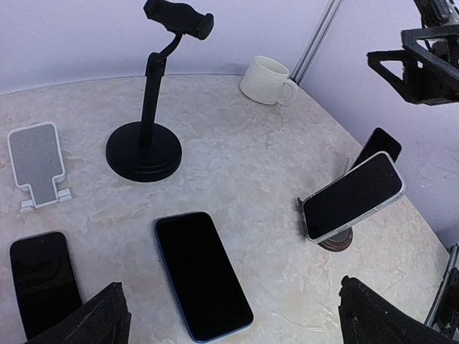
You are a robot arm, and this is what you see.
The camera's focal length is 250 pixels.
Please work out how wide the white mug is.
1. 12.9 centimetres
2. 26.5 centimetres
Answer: 1. 12.9 centimetres
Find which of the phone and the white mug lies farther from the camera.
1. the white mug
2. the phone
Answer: 1. the white mug
